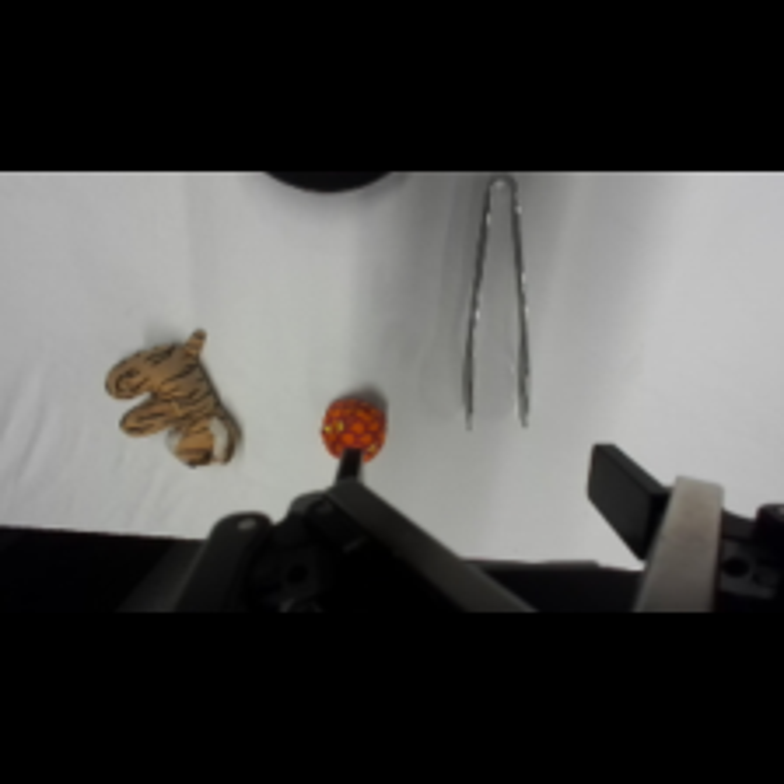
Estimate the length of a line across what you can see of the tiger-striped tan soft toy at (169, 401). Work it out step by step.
Actual span ≈ 12.3 cm
Endpoints: (152, 352), (192, 468)
Span in the image = √((192 − 152)² + (468 − 352)²) = 123 px
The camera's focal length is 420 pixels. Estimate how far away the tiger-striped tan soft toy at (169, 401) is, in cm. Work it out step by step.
Distance from the camera = focal length × actual span ÷ span in the image = 420 × 12.3 ÷ 123 = 42.0 cm
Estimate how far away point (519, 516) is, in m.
0.503
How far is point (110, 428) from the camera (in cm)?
46.8
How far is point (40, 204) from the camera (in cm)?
38.4
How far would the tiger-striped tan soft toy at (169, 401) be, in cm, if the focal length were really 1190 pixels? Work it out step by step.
Distance from the camera = focal length × actual span ÷ span in the image = 1190 × 12.3 ÷ 123 = 119.0 cm
